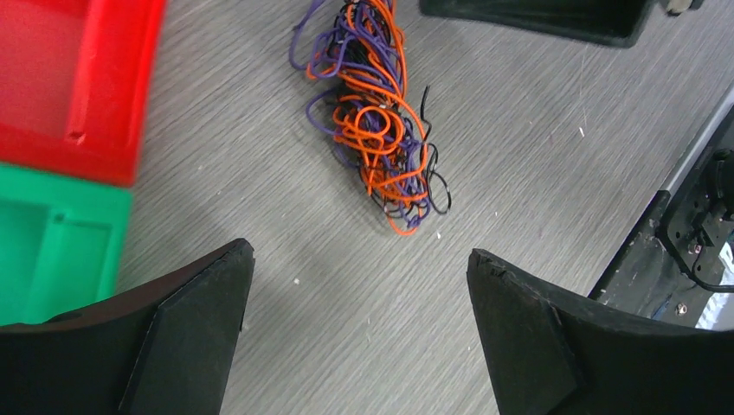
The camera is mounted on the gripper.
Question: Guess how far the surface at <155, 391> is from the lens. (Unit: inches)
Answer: Around 3.0 inches

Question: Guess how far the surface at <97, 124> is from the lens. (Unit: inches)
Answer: Around 5.5 inches

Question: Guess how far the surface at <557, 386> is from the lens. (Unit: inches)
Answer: Around 3.0 inches

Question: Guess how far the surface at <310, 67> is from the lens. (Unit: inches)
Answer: Around 8.4 inches

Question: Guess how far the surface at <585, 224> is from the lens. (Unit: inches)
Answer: Around 11.6 inches

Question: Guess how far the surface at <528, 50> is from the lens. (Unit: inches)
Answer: Around 11.1 inches

